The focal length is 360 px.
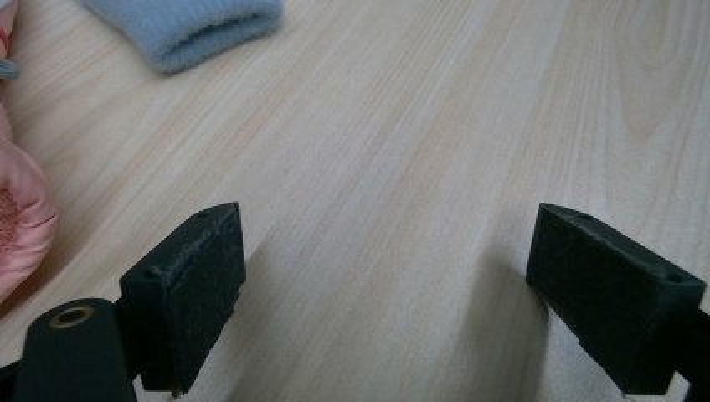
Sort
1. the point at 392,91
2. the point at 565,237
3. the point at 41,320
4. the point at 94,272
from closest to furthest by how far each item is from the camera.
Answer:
the point at 41,320
the point at 565,237
the point at 94,272
the point at 392,91

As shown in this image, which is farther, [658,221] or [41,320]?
[658,221]

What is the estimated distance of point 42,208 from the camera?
8.9cm

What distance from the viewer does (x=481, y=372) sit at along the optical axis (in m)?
0.093

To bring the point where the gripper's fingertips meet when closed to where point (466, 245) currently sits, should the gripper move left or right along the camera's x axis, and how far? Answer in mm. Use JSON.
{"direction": "right", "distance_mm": 24}

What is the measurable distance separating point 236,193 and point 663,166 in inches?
5.66

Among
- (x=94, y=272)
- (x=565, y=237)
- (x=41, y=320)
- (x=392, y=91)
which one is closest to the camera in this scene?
(x=41, y=320)

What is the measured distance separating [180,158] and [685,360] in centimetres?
13.7

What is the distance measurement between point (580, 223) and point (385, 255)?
51 mm

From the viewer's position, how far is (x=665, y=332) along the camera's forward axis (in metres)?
0.061

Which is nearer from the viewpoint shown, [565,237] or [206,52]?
[565,237]

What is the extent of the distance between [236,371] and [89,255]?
57 mm

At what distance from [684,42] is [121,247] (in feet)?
0.744

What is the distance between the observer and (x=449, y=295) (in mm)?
102

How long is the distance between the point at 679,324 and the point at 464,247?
0.054 meters

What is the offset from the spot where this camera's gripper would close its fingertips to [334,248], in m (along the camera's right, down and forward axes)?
(-0.016, 0.007, -0.005)

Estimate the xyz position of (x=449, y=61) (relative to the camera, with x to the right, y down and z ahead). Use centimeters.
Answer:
(3.8, -5.6, 14.6)

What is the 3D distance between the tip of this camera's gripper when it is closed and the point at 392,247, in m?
0.008

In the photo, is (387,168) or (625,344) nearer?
(625,344)

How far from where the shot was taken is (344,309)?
0.330 feet

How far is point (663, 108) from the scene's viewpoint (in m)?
0.135

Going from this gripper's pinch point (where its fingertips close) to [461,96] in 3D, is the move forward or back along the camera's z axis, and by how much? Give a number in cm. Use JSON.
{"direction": "forward", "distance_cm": 2.3}

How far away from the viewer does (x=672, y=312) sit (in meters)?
0.060

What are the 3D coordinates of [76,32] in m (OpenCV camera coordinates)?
(-0.118, -0.071, 0.152)

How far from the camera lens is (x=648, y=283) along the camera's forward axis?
6.1cm

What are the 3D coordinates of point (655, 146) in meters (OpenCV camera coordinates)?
(0.106, -0.019, 0.127)

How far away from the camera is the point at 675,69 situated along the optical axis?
14.4 centimetres
